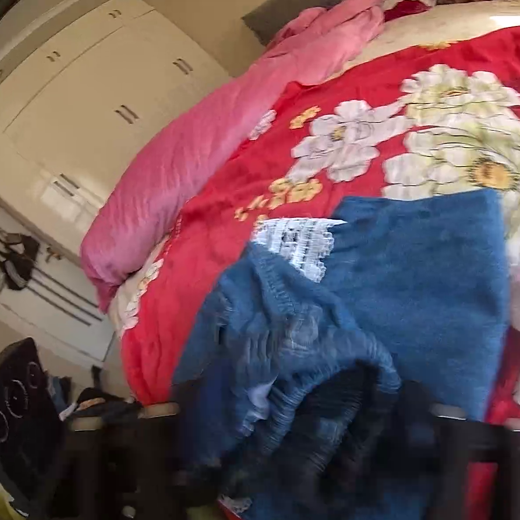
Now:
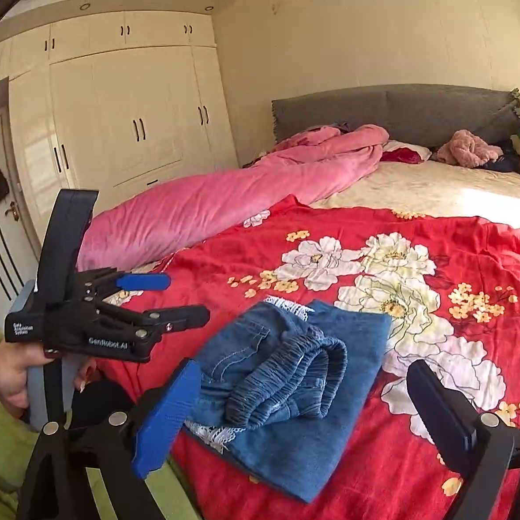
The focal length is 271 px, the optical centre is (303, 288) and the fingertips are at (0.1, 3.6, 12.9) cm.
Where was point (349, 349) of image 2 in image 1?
[434, 291]
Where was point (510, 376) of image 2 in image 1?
out of view
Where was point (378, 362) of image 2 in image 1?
[500, 312]
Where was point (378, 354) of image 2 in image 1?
[497, 292]
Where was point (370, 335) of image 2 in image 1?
[469, 248]
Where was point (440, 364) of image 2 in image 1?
out of view
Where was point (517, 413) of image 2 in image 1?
out of view
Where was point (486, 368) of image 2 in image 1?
out of view
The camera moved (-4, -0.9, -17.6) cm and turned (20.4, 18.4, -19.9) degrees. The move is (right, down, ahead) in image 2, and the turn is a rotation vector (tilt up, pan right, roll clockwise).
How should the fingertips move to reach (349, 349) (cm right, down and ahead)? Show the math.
In image 1: (434, 291)
Lens distortion: significant, but it mostly cancels in the depth
Corrected for the turn = (434, 291) rotated by (-20.4, -18.4, 19.9) degrees = (321, 417)
Parallax in y = 417 − 349 = 68 px
Pixels from centre = 417 − 288 = 129 px
Depth = (focal length × move down − pixels from centre × move ahead) ÷ parallax = (271 × (-0.9) − 129 × (-17.6)) ÷ 68 = (-243.9 − (-2270.4)) ÷ 68 = 2026.5 ÷ 68 = 29.8 cm
Right of the camera ≈ 5.2 cm
Down from the camera ≈ 6.9 cm
From the fingertips = (right, down, depth) − fingertips = (5.2, 6.9, 29.8) − (0.1, 3.6, 12.9) = (5.1, 3.3, 16.9) cm
Between the fingers? no
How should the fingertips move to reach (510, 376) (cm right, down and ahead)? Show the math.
In image 1: out of view, so can't triangulate
Depth ≈ 22.6 cm
Right of the camera ≈ 23.2 cm
Down from the camera ≈ 9.9 cm
From the fingertips = (right, down, depth) − fingertips = (23.2, 9.9, 22.6) − (0.1, 3.6, 12.9) = (23.1, 6.3, 9.7) cm
Between the fingers? no
